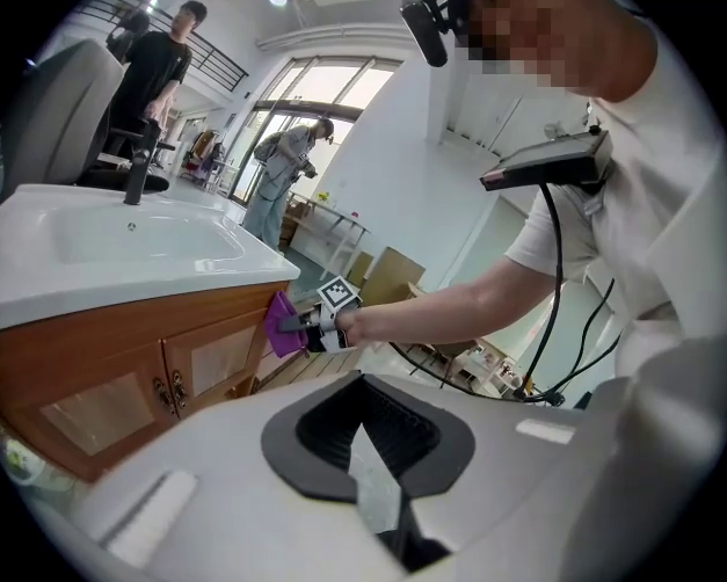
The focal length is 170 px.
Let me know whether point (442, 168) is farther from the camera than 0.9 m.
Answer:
yes
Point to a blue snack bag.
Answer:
I'd need a view that shows the blue snack bag, and this one doesn't.
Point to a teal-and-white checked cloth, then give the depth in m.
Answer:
I can't spot any teal-and-white checked cloth.
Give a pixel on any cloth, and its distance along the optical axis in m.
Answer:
(281, 342), 0.36 m
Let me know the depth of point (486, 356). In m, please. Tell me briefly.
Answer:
From the lens, point (486, 356) is about 2.41 m away.
